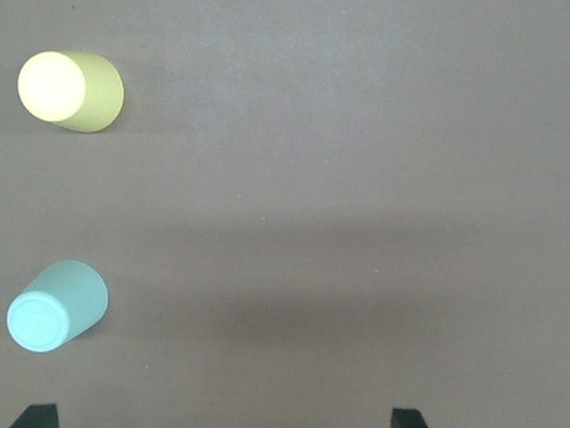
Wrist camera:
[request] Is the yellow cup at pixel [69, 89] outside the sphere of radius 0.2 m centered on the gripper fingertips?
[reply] yep
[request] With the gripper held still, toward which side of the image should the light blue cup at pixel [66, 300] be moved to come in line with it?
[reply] right
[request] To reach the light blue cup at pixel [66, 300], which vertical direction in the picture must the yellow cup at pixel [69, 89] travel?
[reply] down
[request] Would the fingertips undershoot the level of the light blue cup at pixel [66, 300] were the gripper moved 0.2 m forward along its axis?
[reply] yep
